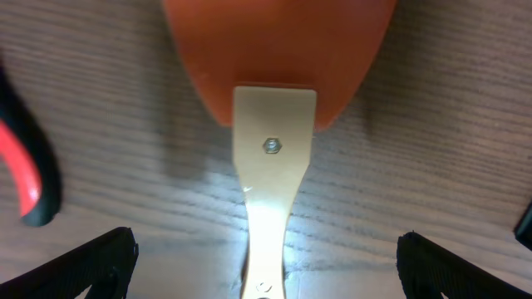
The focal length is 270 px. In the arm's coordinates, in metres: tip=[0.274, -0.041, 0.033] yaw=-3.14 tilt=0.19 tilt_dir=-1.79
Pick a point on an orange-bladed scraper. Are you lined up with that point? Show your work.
Orange-bladed scraper: pixel (278, 54)
Where the gripper would land: (263, 206)
Gap right in the image ≈ 0.006 m
Gap up in the image ≈ 0.066 m
Image right, in the arm's axes = (cos(yaw), sin(yaw)) = (cos(-3.14), sin(-3.14)) = (-1.000, -0.002)
Image up, in the arm's axes = (-sin(yaw), cos(yaw)) = (0.002, -1.000)
Move = gap right × image right + gap up × image up = 0.006 × (-1.000, -0.002) + 0.066 × (0.002, -1.000) = (-0.006, -0.066) m
New position = tip + move = (0.274, -0.041) + (-0.006, -0.066) = (0.268, -0.107) m
Distance to move = √((-0.006)² + (-0.066)²) = 0.066 m
Lined up (within 0.02 m)? 0.066 ≥ 0.02, so no
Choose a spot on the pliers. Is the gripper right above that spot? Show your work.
Pliers: pixel (27, 152)
Where the gripper would land: (263, 206)
Gap right in the image ≈ -0.106 m
Gap up in the image ≈ 0.023 m
Image right, in the arm's axes = (cos(yaw), sin(yaw)) = (cos(-3.14), sin(-3.14)) = (-1.000, -0.002)
Image up, in the arm's axes = (-sin(yaw), cos(yaw)) = (0.002, -1.000)
Move = gap right × image right + gap up × image up = -0.106 × (-1.000, -0.002) + 0.023 × (0.002, -1.000) = (0.106, -0.023) m
New position = tip + move = (0.274, -0.041) + (0.106, -0.023) = (0.380, -0.064) m
Distance to move = √(0.106² + (-0.023)²) = 0.108 m
Lined up (within 0.02 m)? 0.108 ≥ 0.02, so no
